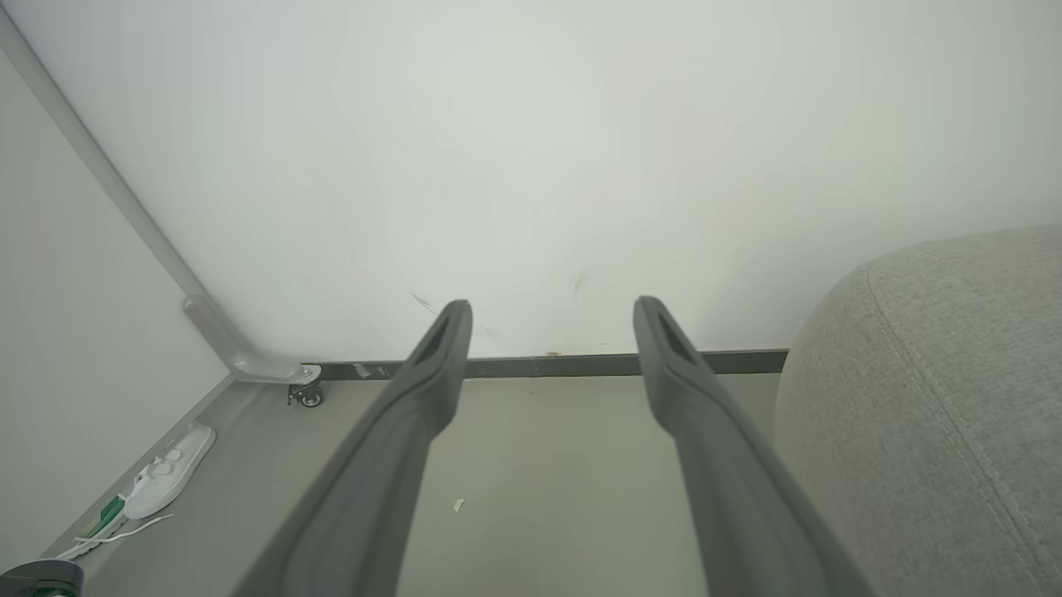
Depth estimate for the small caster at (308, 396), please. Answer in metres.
about 0.782 metres

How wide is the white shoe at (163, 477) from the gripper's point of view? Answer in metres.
about 0.069 metres

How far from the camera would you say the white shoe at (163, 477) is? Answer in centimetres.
about 67.7 centimetres

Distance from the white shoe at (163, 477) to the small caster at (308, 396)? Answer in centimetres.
about 25.4 centimetres

